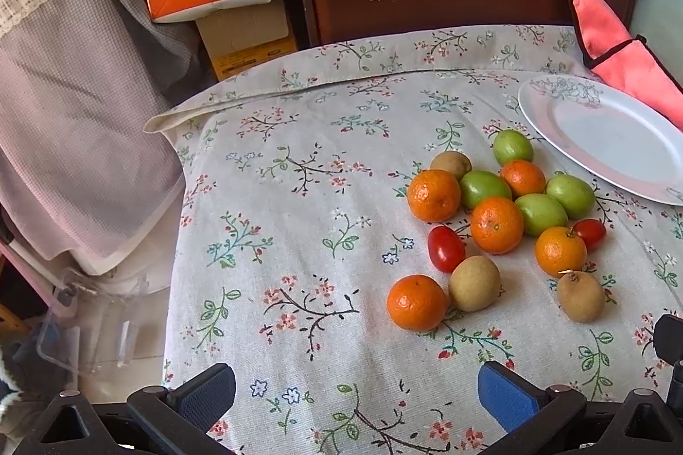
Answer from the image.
- If this photo were mirrored left to right, would the part of the white plate at (x=610, y=133) end up on the left half?
- Yes
- The green fruit at (x=541, y=212) would fall on which page of a book spread, right or left, if the image is printed as-is?
- Right
- A curtain drawn across the picture starting from the left side would cover which first, the small orange fruit at (x=415, y=302) or the green fruit at (x=541, y=212)?
- The small orange fruit
- A caption banner slides in from one edge of the photo. From which edge, top or bottom, must it come to cover the green fruit at (x=541, y=212) before the small orange fruit at (x=415, y=302)?
- Top
